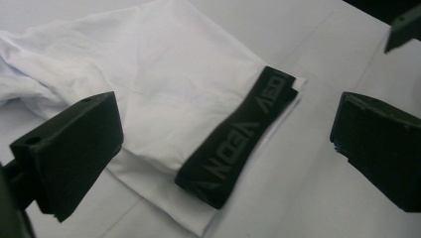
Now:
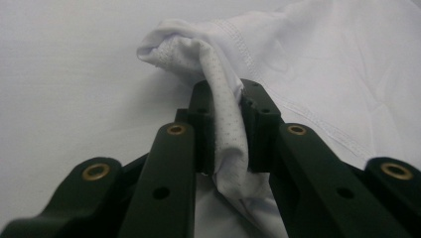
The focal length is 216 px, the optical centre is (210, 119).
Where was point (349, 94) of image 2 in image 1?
[132, 59]
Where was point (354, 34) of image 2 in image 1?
[152, 27]
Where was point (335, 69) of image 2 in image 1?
[127, 47]
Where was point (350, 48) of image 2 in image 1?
[144, 35]
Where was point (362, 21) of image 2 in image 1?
[164, 19]
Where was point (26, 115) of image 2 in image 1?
out of view
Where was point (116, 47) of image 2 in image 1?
out of view
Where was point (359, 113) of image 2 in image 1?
[136, 68]
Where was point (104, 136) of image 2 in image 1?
out of view
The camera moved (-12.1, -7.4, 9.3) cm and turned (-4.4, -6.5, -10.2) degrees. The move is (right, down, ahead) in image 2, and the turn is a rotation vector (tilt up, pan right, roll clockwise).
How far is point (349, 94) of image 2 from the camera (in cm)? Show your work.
In image 1: (132, 59)
Lens distortion: small
With the camera's turn undone = (132, 59) rotated by (4.4, 6.5, 10.2) degrees = (170, 32)
Disparity in x = 170 - 349 = -179 px
Pixels from centre = 170 - 210 = -40 px
Depth = (focal length · move right - pixels from centre · move ahead) / disparity = (216 · (-12.1) - (-40) · 9.3) / (-179) = (-2613.6 - (-372)) / (-179) = -2241.6 / (-179) = 12.5 cm
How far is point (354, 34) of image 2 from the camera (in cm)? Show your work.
In image 1: (152, 27)
Lens distortion: small
With the camera's turn undone = (152, 27) rotated by (4.4, 6.5, 10.2) degrees = (195, 2)
Disparity in x = 195 - 354 = -159 px
Pixels from centre = 195 - 210 = -15 px
Depth = (focal length · move right - pixels from centre · move ahead) / disparity = (216 · (-12.1) - (-15) · 9.3) / (-159) = (-2613.6 - (-139.5)) / (-159) = -2474.1 / (-159) = 15.6 cm
